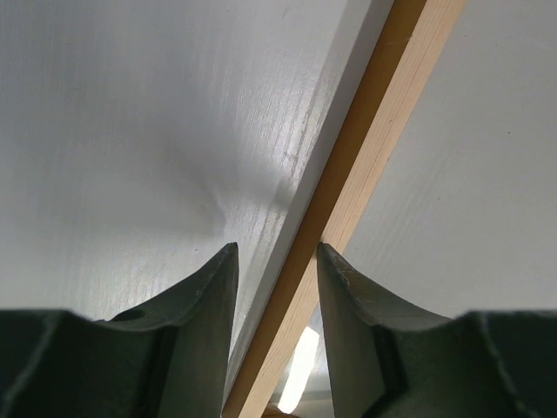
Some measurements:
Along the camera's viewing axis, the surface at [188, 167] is 13.5 centimeters out.
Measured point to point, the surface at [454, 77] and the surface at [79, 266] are 18.2 centimeters apart.
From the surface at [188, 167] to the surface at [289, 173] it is 4.3 centimeters.
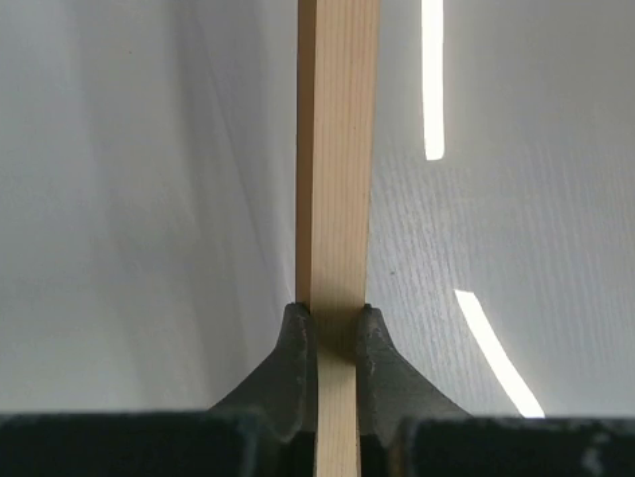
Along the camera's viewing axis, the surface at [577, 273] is 21.6 centimeters out.
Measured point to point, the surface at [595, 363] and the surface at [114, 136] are 21.9 centimeters apart.
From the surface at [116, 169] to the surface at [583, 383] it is 21.3 centimeters.
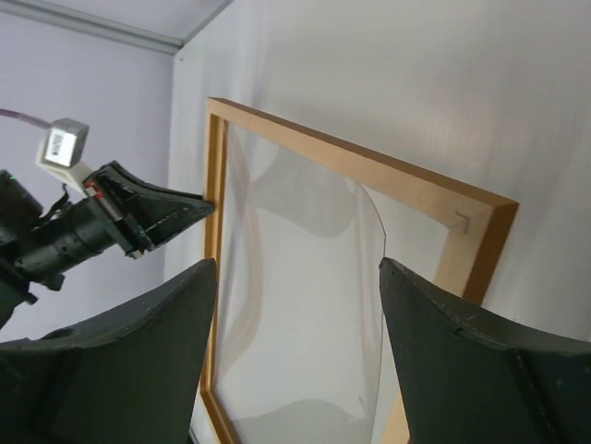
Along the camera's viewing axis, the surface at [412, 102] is 25.7 centimeters out.
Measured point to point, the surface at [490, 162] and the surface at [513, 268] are 6.1 centimeters apart.
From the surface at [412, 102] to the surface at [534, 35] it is 8.2 centimeters.
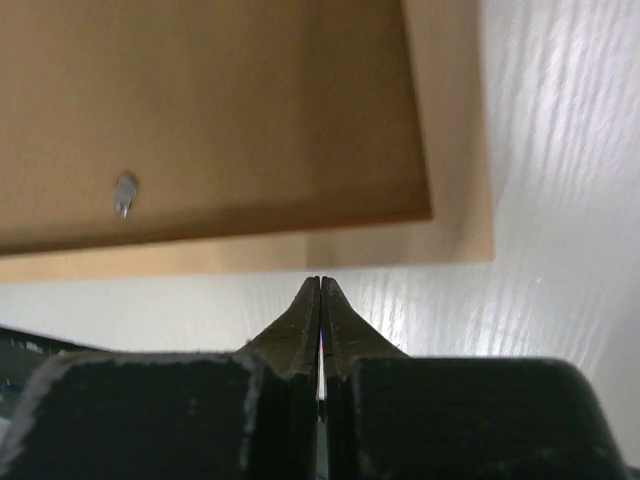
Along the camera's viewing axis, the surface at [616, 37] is 10.7 centimeters out.
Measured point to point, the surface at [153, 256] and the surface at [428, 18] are 15.4 centimeters apart.
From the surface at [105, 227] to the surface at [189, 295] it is 5.6 centimeters.
